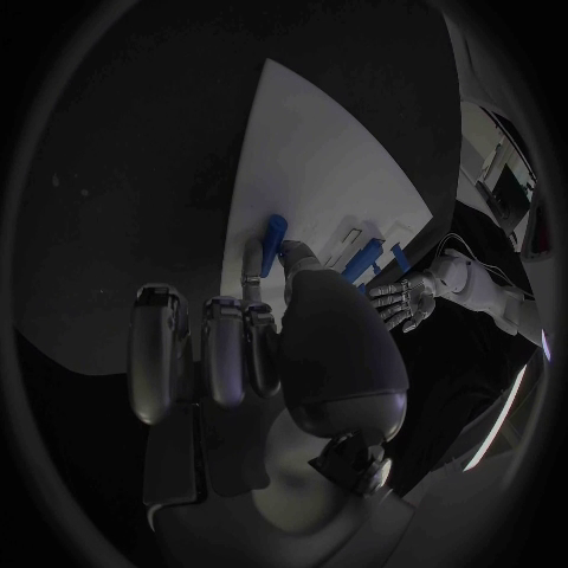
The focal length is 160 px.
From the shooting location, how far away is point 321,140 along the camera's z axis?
7.8cm

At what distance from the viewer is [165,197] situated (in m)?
0.073

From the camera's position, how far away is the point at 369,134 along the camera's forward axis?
0.266ft

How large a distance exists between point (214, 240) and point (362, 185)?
126 millimetres

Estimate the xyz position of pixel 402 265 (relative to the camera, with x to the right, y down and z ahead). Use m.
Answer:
(0.214, -0.025, 0.229)

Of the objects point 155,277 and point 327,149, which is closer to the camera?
point 327,149

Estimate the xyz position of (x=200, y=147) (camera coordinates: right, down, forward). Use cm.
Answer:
(-3.9, -5.4, 6.3)

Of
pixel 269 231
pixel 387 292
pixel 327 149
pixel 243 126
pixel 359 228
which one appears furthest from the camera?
pixel 387 292

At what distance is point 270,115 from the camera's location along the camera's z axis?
2.38 inches

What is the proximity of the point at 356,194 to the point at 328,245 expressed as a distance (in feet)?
0.177

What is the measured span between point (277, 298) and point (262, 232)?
0.347ft

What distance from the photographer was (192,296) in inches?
6.05

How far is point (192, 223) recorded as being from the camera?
0.307ft

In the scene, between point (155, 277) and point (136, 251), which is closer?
point (136, 251)

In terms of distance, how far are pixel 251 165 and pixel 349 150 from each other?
0.067 metres

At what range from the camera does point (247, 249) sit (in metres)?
0.117

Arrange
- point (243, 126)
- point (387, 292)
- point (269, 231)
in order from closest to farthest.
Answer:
point (243, 126), point (269, 231), point (387, 292)

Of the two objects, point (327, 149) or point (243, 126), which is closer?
point (243, 126)

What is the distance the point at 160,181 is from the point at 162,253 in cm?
5.0

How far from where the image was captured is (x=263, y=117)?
6.0cm

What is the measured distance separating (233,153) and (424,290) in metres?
0.474

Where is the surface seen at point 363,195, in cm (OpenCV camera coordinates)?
(7.7, -6.4, 12.7)

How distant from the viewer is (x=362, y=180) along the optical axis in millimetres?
112
